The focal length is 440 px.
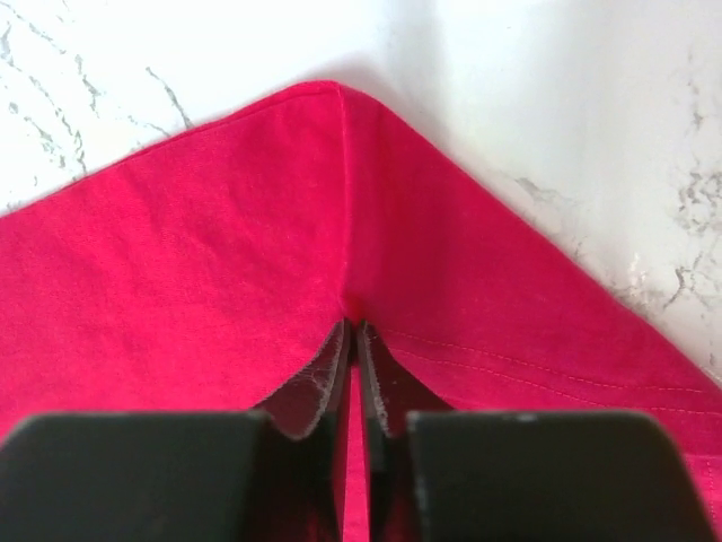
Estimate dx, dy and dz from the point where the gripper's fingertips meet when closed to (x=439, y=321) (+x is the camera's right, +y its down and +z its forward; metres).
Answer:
(0.029, -0.004, 0.002)

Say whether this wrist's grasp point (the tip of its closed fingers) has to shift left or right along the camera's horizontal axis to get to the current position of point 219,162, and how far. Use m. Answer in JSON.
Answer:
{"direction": "left", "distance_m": 0.043}

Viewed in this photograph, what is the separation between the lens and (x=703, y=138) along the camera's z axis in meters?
0.128

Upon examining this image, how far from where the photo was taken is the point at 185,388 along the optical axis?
17.0 centimetres

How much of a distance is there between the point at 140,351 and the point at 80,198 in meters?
0.060

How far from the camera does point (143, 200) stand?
147 millimetres

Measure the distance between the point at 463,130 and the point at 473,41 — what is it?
0.025 metres

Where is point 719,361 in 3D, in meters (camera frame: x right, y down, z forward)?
(0.123, 0.031, 0.150)

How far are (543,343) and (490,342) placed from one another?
0.058 ft

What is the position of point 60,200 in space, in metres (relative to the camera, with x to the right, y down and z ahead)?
(-0.103, -0.025, 0.150)

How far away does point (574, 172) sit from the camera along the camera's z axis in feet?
0.441

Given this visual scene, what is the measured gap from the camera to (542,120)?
130mm

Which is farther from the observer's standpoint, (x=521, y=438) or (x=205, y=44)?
(x=205, y=44)

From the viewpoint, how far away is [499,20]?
4.85 inches

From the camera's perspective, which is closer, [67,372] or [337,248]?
[337,248]

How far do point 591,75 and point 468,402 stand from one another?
0.113 meters

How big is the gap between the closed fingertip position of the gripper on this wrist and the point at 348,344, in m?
0.016

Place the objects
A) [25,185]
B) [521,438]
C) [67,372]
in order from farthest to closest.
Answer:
1. [67,372]
2. [25,185]
3. [521,438]

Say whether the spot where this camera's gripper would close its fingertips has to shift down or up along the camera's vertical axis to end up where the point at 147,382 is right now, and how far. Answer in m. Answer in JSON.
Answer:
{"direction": "down", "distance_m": 0.022}

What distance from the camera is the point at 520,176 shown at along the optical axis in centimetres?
13.6

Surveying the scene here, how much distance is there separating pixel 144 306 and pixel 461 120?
0.416 ft

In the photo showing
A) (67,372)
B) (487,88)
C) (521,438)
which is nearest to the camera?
(521,438)

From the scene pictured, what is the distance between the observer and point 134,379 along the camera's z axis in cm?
17.2

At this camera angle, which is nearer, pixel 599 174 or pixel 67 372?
pixel 599 174

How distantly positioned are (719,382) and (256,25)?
0.192 m

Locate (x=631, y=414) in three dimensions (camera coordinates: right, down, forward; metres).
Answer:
(0.021, 0.011, 0.034)

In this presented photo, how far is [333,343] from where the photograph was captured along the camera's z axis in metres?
0.125
